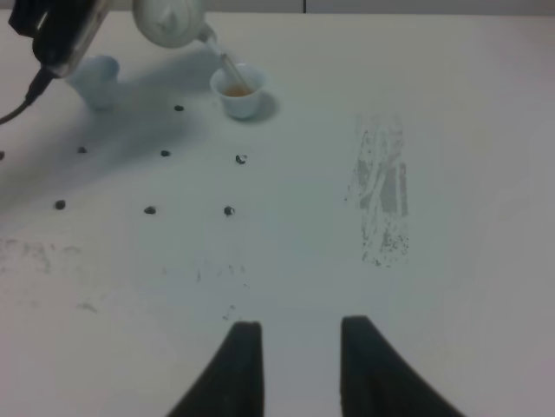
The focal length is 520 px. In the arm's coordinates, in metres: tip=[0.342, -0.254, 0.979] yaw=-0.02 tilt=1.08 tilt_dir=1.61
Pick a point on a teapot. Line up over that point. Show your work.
Teapot: pixel (169, 22)
Where the gripper would land: below the picture
Error right in the picture ≈ -0.119 m
Error up in the picture ≈ 0.392 m
Picture right, in the arm's axes = (cos(yaw), sin(yaw)) = (cos(-0.02), sin(-0.02)) = (1.000, -0.020)
Picture up, in the arm's axes = (-sin(yaw), cos(yaw)) = (0.020, 1.000)
Move = error right × picture right + error up × picture up = -0.119 × (1.000, -0.020) + 0.392 × (0.020, 1.000) = (-0.111, 0.394) m
Goal = tip + move = (0.342, -0.254) + (-0.111, 0.394) = (0.231, 0.140) m
Length of the move = √((-0.111)² + 0.394²) = 0.409 m
Already lined up (within 0.02 m)? 0.409 ≥ 0.02, so no
